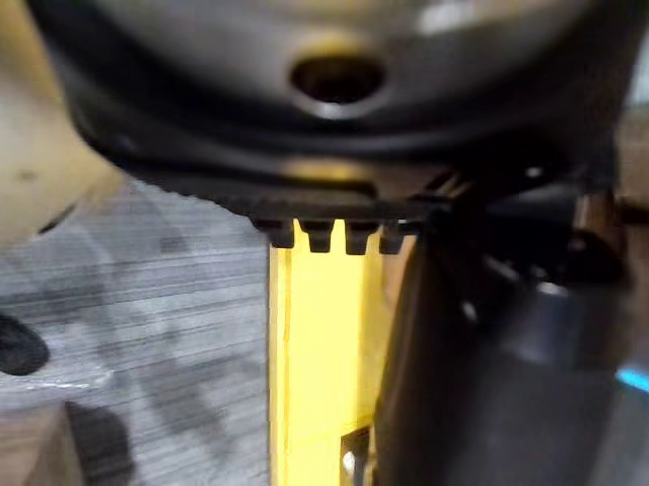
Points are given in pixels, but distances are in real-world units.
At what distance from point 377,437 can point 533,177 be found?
2.65 inches

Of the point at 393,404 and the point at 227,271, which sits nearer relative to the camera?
the point at 393,404

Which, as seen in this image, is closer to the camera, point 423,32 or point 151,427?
point 423,32

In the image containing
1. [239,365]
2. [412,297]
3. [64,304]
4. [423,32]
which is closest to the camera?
[423,32]

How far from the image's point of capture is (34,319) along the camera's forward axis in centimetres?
53.3

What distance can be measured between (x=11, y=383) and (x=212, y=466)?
1.420 feet

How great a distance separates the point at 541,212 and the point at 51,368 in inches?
30.77

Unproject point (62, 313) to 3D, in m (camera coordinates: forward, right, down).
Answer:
(0.550, -0.500, 0.090)

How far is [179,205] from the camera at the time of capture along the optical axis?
1.932 ft

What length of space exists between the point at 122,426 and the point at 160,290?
0.291m

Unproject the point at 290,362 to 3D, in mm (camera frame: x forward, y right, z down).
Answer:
(570, -88, 187)

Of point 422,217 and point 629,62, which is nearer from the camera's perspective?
point 629,62

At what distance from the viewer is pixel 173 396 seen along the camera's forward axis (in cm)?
65.0

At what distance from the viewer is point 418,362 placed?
0.060 meters

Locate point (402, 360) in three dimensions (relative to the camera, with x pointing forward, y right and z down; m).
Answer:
(0.065, 0.014, 0.021)

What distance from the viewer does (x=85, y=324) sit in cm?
56.7

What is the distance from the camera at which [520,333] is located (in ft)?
0.152

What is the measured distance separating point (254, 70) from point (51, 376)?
766mm

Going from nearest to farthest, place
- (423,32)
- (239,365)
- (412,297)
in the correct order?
(423,32) < (412,297) < (239,365)

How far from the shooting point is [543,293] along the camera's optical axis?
0.146 feet

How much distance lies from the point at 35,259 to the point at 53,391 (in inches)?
9.79

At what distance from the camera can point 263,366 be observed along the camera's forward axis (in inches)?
28.33

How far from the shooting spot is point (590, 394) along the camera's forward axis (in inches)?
1.85
